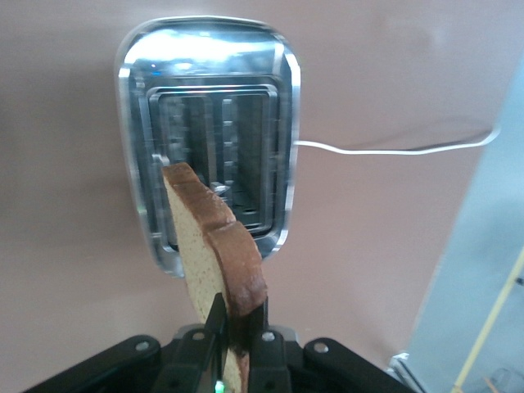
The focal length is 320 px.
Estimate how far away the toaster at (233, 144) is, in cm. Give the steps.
Physical size ≈ 15.7 cm
Edge pixels: (125, 148), (296, 142)
Size in pixels = sqrt((296 - 125)^2 + (148 - 142)^2) = 171 px
Distance = focal length * physical size / size in pixels = 320 * 15.7 / 171 = 29.4 cm
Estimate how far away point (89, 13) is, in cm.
35.7
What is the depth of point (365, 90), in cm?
51.9
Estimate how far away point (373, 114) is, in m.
0.545
